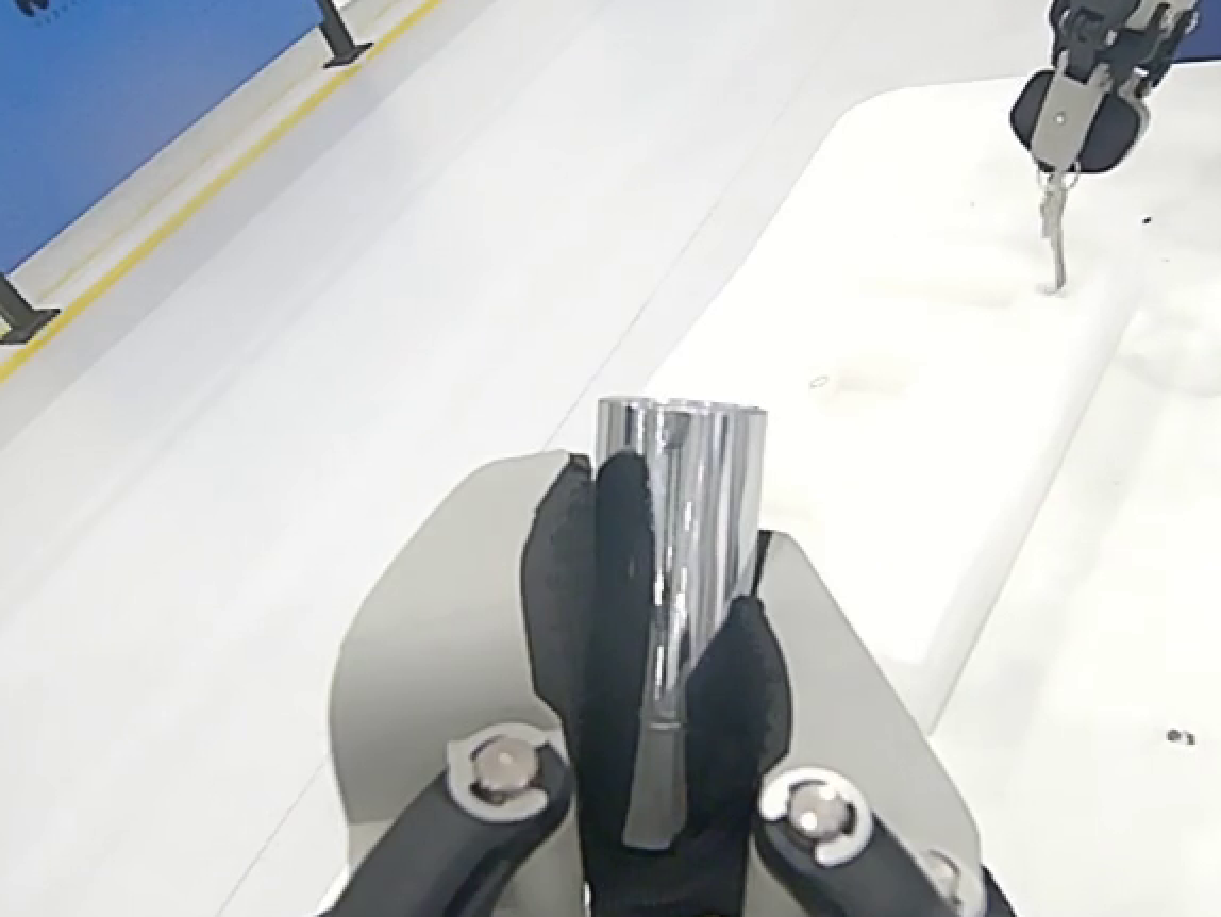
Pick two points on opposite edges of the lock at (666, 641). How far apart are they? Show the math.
Real size ≈ 5.2 cm
Edge pixels: (654, 848), (682, 398)
Size in pixels = √((682 − 654)² + (848 − 398)²) = 451 px
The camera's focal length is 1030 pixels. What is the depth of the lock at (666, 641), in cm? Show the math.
Distance = focal length × real size / size in pixels = 1030 × 5.2 / 451 = 11.9 cm
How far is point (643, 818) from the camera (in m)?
0.118
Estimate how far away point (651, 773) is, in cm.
11.8
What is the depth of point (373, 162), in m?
2.698
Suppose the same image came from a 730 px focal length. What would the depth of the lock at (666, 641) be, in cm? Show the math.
Distance = focal length × real size / size in pixels = 730 × 5.2 / 451 = 8.4 cm
